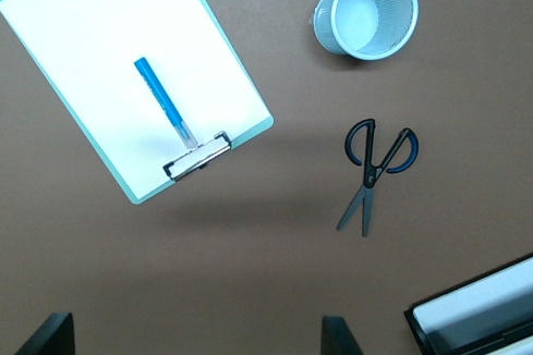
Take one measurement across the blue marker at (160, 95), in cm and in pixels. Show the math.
True size: about 12.8 cm
Edge pixels: (139, 60), (193, 147)
Apparent size = sqrt((193 - 139)^2 + (147 - 60)^2) = 102 px
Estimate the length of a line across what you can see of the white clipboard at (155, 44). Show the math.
True size: about 22.0 cm
Edge pixels: (65, 105), (209, 9)
Apparent size = sqrt((209 - 65)^2 + (105 - 9)^2) = 173 px
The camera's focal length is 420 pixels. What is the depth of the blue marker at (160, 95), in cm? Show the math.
Depth = focal length * true size / apparent size = 420 * 12.8 / 102 = 52.7 cm
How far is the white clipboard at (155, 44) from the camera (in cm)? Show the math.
Depth = focal length * true size / apparent size = 420 * 22.0 / 173 = 53.4 cm
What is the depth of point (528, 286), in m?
0.59
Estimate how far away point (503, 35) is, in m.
0.53
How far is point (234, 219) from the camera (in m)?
0.58
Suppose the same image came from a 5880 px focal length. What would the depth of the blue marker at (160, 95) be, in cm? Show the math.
Depth = focal length * true size / apparent size = 5880 * 12.8 / 102 = 737.9 cm
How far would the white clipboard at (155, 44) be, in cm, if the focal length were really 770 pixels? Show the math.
Depth = focal length * true size / apparent size = 770 * 22.0 / 173 = 97.9 cm
